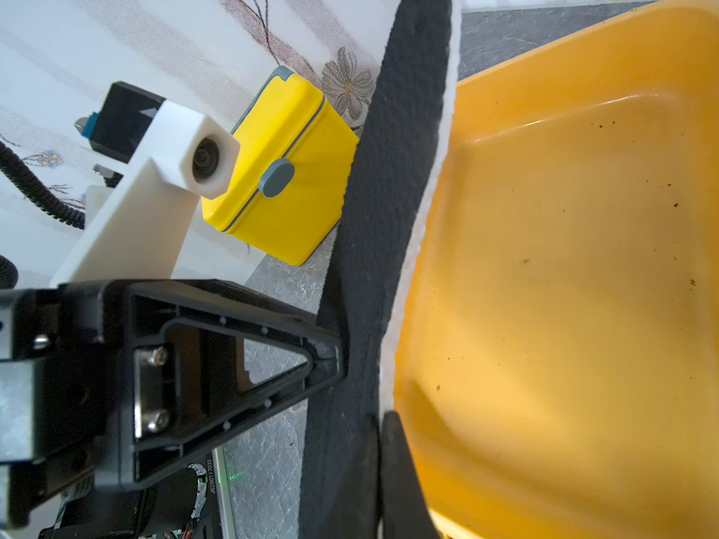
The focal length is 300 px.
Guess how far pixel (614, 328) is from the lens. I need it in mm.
It's about 209 mm away.
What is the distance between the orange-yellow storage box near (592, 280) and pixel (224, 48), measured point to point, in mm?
Best guess: 555 mm.
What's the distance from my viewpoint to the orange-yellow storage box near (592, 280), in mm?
I'd estimate 227 mm.
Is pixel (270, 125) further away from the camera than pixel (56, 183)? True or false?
False
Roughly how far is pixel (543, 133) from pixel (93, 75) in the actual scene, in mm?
They're about 574 mm apart.
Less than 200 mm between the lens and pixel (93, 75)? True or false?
False
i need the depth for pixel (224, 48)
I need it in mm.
Depth: 465 mm.
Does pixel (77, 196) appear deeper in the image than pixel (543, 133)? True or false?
True
